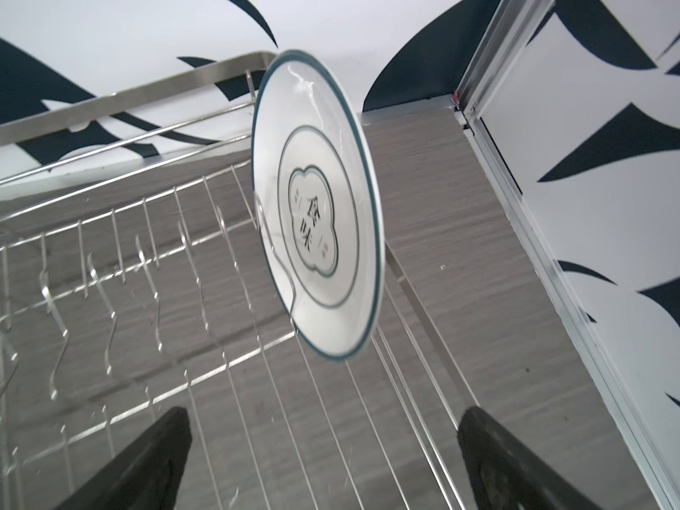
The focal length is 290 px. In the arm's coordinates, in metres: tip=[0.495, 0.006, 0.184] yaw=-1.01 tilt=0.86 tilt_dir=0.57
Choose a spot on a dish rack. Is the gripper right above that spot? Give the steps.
Dish rack: pixel (117, 314)
Going straight down, the gripper lands at: (326, 399)
Offset right in the picture ≈ -0.194 m
Offset up in the picture ≈ 0.070 m
Picture right, in the arm's axes = (cos(yaw), sin(yaw)) = (cos(-1.01), sin(-1.01)) = (0.532, -0.847)
Picture up, in the arm's axes = (-sin(yaw), cos(yaw)) = (0.847, 0.532)
Move = offset right × picture right + offset up × picture up = -0.194 × (0.532, -0.847) + 0.070 × (0.847, 0.532) = (-0.044, 0.202) m
Goal = tip + move = (0.495, 0.006) + (-0.044, 0.202) = (0.451, 0.208) m
Distance to move = √((-0.044)² + 0.202²) = 0.207 m
Lined up (within 0.02 m)? 0.207 ≥ 0.02, so no
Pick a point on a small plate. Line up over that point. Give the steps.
Small plate: pixel (318, 211)
Going straight down, the gripper lands at: (326, 399)
Offset right in the picture ≈ -0.004 m
Offset up in the picture ≈ 0.109 m
Picture right, in the arm's axes = (cos(yaw), sin(yaw)) = (cos(-1.01), sin(-1.01)) = (0.532, -0.847)
Picture up, in the arm's axes = (-sin(yaw), cos(yaw)) = (0.847, 0.532)
Move = offset right × picture right + offset up × picture up = -0.004 × (0.532, -0.847) + 0.109 × (0.847, 0.532) = (0.090, 0.061) m
Goal = tip + move = (0.495, 0.006) + (0.090, 0.061) = (0.585, 0.067) m
Distance to move = √(0.090² + 0.061²) = 0.109 m
Lined up to begin with (within 0.02 m)? 0.109 ≥ 0.02, so no
